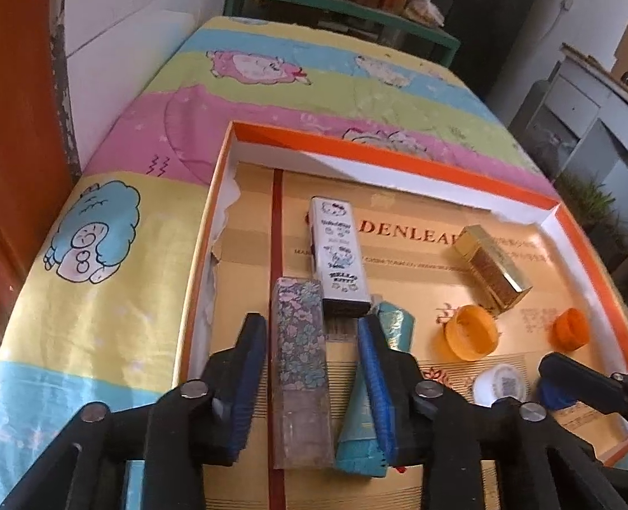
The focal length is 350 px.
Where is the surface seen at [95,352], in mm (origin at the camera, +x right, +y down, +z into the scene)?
(-94, 44, 124)

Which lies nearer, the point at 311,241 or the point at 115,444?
the point at 115,444

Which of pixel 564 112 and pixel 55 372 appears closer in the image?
pixel 55 372

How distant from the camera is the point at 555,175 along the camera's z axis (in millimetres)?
1228

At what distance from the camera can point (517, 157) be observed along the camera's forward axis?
395mm

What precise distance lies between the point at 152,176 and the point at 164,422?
17.2 cm

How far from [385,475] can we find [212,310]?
0.338 ft

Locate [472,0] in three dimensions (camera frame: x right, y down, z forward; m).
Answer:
(0.977, -1.541, 1.525)

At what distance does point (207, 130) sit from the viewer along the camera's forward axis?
244mm

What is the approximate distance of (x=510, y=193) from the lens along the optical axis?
0.26 meters

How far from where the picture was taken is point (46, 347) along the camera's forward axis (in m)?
0.12

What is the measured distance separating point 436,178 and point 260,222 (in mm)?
136

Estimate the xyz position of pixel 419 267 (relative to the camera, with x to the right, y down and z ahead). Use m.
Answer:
(0.064, 0.008, 0.203)

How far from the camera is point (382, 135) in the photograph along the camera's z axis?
307mm

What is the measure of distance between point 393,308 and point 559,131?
1.63m

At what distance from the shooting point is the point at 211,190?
0.16 m

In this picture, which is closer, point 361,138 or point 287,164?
point 287,164

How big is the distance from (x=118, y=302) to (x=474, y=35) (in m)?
2.42

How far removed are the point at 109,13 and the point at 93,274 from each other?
18.3 centimetres

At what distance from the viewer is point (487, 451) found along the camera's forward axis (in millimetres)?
69

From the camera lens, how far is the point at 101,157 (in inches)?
7.94

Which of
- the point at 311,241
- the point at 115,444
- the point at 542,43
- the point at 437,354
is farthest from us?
the point at 542,43

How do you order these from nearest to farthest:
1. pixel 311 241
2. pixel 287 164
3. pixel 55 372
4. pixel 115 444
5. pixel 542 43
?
pixel 115 444
pixel 55 372
pixel 311 241
pixel 287 164
pixel 542 43
